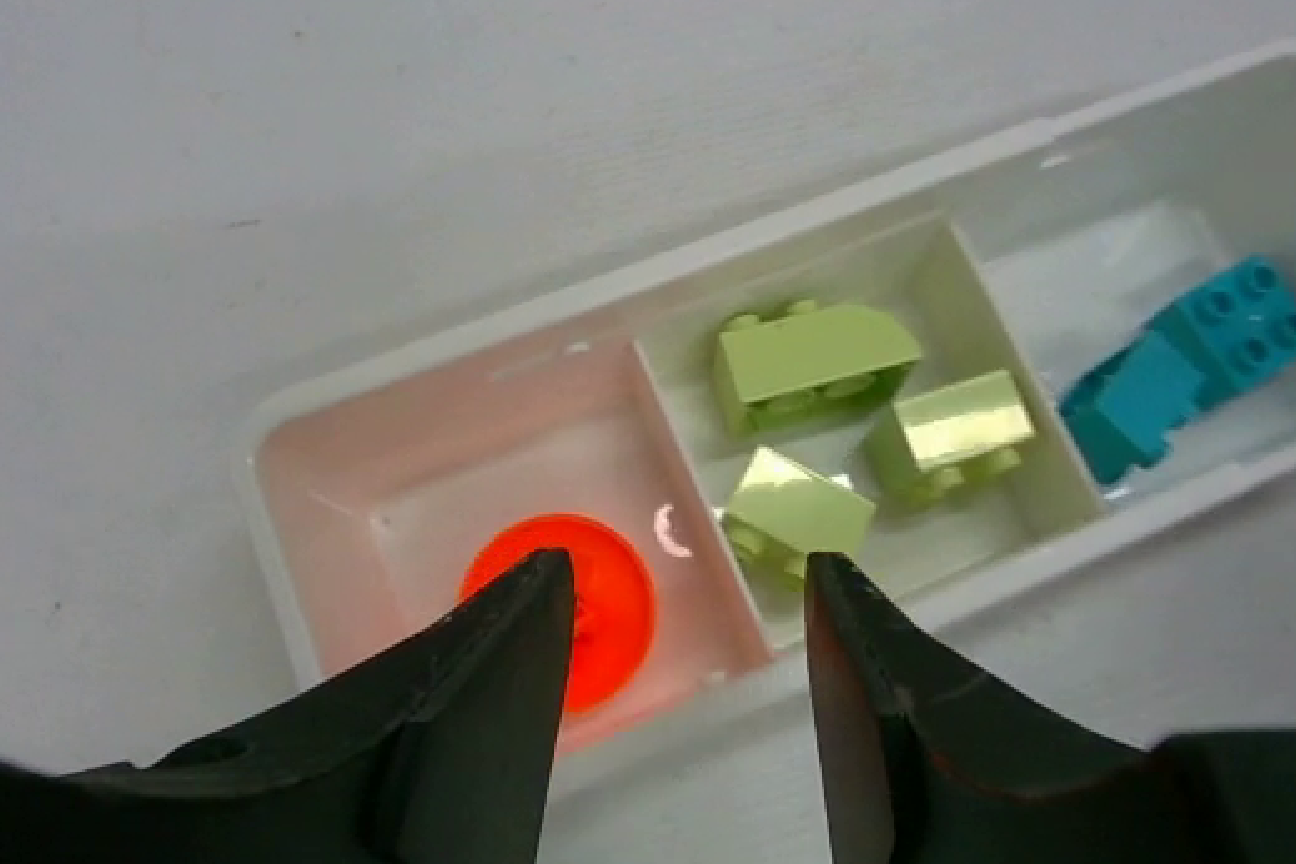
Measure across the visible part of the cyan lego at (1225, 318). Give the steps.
True span ≈ 3.2 cm
Opposite edges: (1203, 284), (1266, 380)
Span in pixels = √((1266 − 1203)² + (380 − 284)²) = 115 px
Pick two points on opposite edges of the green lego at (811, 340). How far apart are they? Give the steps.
True span ≈ 2.9 cm
Opposite edges: (803, 299), (825, 409)
Span in pixels = √((825 − 803)² + (409 − 299)²) = 112 px
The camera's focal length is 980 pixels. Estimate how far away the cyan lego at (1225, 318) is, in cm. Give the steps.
Depth = focal length × true span / span in pixels = 980 × 3.2 / 115 = 27.3 cm
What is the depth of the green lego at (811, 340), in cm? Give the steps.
Depth = focal length × true span / span in pixels = 980 × 2.9 / 112 = 25.4 cm
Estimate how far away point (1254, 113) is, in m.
0.26
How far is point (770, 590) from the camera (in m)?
0.25
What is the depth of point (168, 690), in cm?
24.3
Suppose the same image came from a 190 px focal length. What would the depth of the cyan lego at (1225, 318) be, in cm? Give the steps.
Depth = focal length × true span / span in pixels = 190 × 3.2 / 115 = 5.3 cm
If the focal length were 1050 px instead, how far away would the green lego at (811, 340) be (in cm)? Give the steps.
Depth = focal length × true span / span in pixels = 1050 × 2.9 / 112 = 27.2 cm
